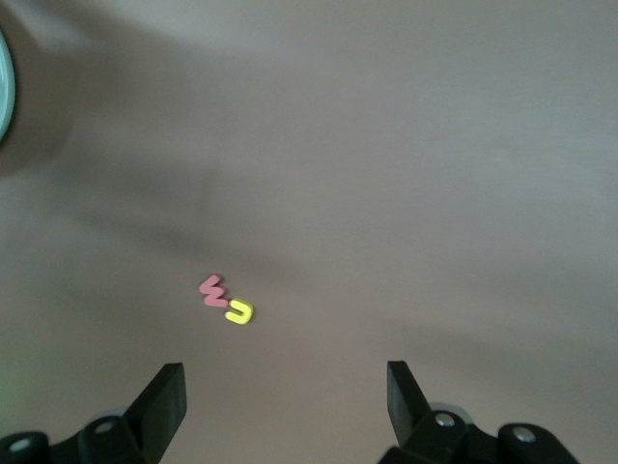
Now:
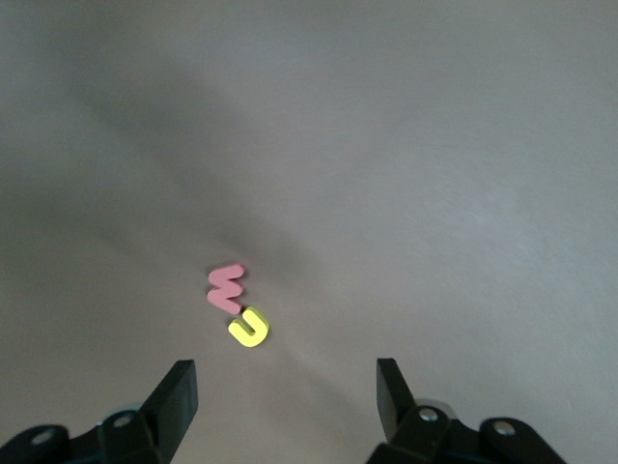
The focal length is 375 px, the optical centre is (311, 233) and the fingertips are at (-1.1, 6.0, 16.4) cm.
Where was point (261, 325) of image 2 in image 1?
[247, 308]
